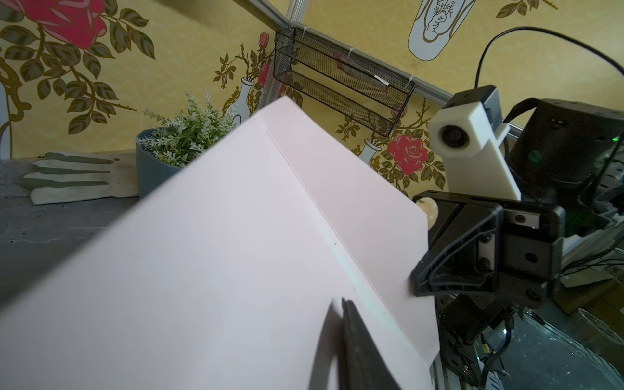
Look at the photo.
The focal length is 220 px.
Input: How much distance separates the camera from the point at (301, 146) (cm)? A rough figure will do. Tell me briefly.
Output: 10 centimeters.
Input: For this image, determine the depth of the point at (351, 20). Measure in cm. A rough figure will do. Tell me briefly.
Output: Estimated at 70 centimeters.
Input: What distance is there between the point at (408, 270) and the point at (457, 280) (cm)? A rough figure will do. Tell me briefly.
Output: About 4 centimeters.
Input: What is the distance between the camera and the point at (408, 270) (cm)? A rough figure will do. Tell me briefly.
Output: Maybe 14 centimeters.
